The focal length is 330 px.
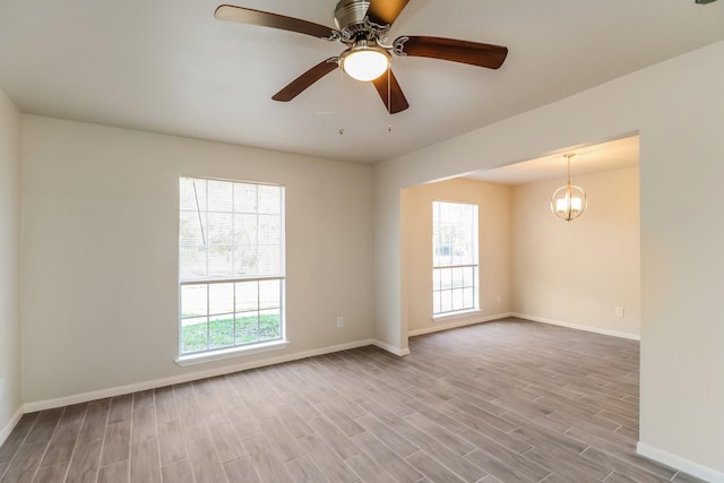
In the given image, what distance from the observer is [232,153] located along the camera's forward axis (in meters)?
3.84

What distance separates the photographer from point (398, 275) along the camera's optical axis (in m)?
4.42

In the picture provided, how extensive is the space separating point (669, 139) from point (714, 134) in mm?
203

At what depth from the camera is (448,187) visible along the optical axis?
5750mm

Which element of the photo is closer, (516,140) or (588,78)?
(588,78)

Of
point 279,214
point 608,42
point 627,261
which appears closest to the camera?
point 608,42

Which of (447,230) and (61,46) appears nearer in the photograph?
(61,46)

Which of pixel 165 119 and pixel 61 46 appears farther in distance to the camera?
pixel 165 119

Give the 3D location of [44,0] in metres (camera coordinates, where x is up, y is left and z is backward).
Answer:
(1.13, 1.49, -1.57)

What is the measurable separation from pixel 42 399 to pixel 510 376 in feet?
14.7

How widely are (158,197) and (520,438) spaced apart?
12.8 feet

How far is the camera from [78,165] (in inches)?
122

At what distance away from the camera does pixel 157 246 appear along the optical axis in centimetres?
343

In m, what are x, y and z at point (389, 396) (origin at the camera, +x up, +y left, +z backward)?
(-1.48, -0.26, -3.18)

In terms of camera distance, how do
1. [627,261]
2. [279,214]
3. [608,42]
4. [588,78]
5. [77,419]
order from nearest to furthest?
[608,42] < [588,78] < [77,419] < [279,214] < [627,261]

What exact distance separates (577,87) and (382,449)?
2970 millimetres

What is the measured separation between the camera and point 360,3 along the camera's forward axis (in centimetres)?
135

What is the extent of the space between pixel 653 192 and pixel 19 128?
195 inches

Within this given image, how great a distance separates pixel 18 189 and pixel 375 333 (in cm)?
411

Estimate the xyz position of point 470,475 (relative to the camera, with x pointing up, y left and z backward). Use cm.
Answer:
(-145, -67, -207)

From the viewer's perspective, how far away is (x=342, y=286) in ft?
15.1

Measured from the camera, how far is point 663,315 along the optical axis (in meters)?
2.17

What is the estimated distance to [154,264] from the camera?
11.2 feet
